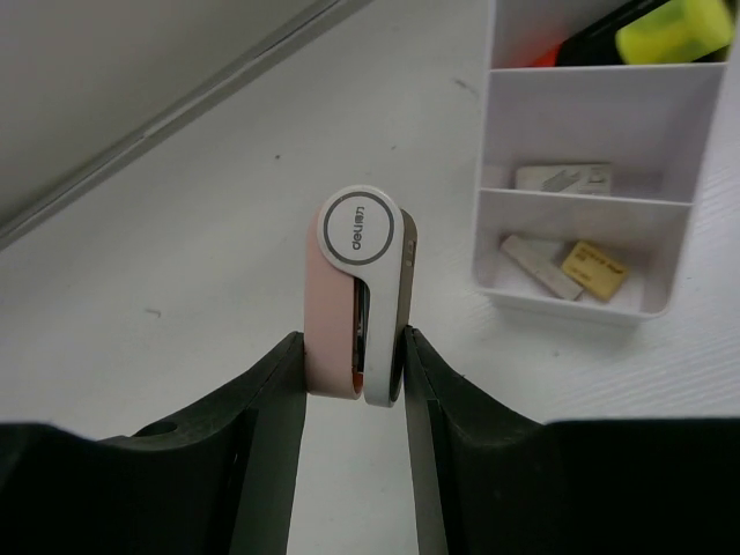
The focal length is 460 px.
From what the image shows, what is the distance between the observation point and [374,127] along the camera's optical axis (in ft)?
1.197

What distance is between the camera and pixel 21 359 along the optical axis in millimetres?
476

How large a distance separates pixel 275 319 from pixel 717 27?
313 mm

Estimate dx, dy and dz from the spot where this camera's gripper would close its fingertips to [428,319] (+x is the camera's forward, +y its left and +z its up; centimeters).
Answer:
(17.2, -4.4, -0.8)

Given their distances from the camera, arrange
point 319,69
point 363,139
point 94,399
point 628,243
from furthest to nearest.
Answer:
point 94,399 > point 319,69 > point 363,139 > point 628,243

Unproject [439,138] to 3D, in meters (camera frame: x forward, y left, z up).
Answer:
(0.342, -0.051, 0.107)

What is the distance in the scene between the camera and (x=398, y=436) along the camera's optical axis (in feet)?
1.031

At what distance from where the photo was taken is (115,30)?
382mm

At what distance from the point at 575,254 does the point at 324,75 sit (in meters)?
0.258

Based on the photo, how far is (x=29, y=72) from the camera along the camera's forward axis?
1.276 feet

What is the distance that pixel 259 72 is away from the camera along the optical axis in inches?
16.62

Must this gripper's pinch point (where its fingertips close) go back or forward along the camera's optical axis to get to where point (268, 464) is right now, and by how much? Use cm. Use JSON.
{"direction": "back", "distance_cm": 5.9}

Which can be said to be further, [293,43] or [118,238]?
[118,238]

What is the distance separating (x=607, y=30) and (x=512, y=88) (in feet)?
0.168

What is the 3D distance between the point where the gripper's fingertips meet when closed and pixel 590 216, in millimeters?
152

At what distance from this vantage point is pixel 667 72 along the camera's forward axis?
187 mm

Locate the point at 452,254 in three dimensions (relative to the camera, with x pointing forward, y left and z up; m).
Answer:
(0.323, -0.057, 0.018)

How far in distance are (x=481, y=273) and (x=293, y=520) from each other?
227 mm

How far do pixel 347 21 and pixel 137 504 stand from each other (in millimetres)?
427

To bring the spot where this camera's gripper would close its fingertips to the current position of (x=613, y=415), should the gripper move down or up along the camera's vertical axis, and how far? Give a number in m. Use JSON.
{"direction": "down", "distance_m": 0.061}

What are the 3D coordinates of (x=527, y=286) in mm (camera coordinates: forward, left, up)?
(292, -100, -3)

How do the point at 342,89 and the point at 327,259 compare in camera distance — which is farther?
the point at 342,89

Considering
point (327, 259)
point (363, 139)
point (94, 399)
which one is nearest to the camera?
point (327, 259)

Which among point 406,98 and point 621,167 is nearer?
point 621,167

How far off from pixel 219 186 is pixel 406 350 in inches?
13.32

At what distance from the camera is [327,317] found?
13.7 centimetres

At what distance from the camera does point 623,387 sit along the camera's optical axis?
27.0 cm
